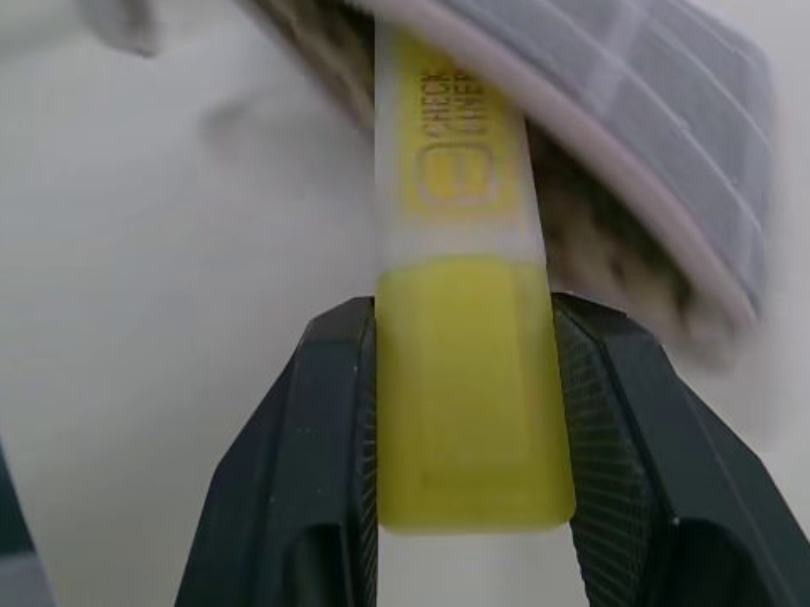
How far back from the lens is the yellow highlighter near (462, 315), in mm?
approx. 87 mm
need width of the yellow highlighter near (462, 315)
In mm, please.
approx. 23 mm
